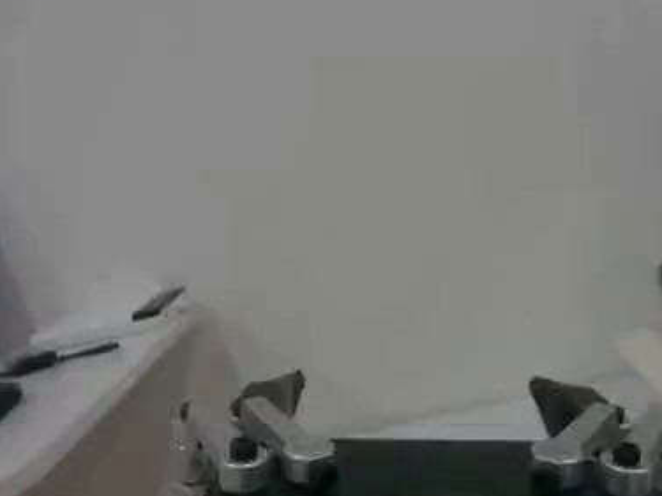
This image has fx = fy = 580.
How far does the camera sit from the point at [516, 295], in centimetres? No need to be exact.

Depth: 68 centimetres.

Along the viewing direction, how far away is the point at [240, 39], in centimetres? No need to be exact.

It's 67 centimetres away.

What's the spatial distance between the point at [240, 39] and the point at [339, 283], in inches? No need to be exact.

About 12 inches apart.

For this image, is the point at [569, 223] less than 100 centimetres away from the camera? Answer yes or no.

yes

